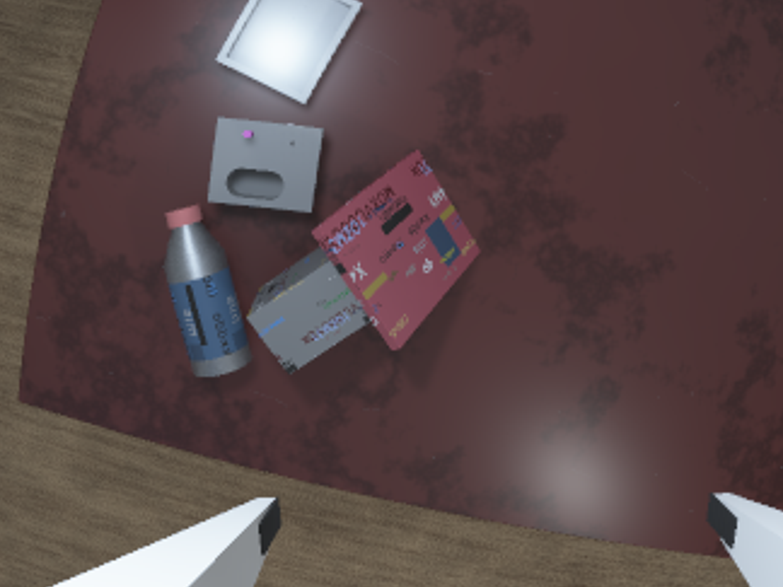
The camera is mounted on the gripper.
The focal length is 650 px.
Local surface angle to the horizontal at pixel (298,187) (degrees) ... 0 degrees
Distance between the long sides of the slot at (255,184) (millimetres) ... 24 mm
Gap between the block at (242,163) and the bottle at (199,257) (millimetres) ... 10 mm
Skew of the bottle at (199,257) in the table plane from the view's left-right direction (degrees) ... 79 degrees
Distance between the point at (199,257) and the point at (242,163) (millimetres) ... 83 mm
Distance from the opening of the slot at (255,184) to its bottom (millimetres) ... 30 mm
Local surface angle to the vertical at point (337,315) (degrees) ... 90 degrees
